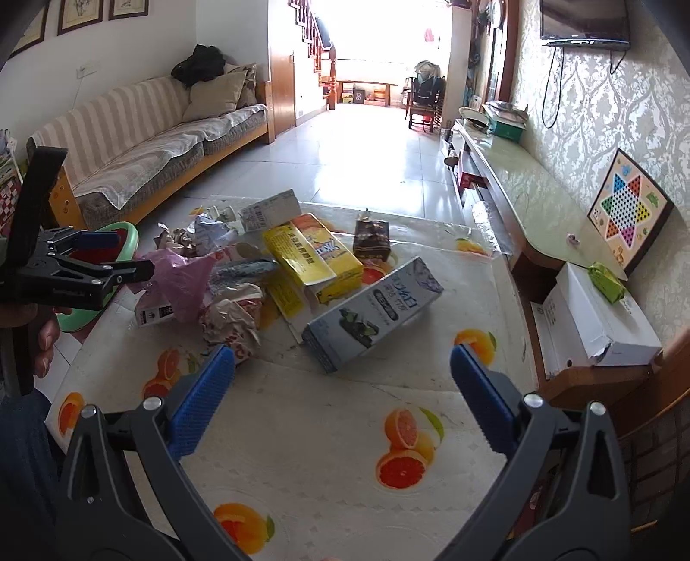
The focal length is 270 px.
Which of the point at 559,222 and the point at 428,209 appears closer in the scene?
the point at 559,222

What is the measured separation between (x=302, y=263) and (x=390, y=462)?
0.705 feet

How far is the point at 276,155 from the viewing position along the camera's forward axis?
190.1cm

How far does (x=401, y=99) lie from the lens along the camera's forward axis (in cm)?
385.5

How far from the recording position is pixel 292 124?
99.54 inches

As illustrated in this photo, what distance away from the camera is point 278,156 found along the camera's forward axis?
1.886 m

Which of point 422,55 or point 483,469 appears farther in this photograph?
point 422,55

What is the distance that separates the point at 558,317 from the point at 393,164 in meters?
1.629

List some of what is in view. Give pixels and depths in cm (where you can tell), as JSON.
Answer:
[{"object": "long glass-topped cabinet", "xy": [513, 190]}, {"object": "white box", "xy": [604, 315]}, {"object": "blue-white carton", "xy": [375, 311], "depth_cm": 24.3}, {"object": "pink bag", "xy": [181, 276], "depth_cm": 21.5}, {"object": "star board game", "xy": [628, 212]}]

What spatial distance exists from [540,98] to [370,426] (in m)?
1.687

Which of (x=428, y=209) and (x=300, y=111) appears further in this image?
(x=300, y=111)

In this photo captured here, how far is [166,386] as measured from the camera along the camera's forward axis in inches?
8.30

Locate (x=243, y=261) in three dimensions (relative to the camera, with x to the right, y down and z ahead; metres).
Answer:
(-0.115, -0.010, 0.291)

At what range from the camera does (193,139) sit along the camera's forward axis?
119.9 centimetres

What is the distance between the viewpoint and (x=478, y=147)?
1008 millimetres

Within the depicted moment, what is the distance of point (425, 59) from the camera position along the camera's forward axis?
8.477 feet

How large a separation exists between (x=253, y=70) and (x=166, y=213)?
1373 millimetres

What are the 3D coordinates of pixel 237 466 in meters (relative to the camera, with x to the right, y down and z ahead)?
(-0.089, 0.166, 0.166)
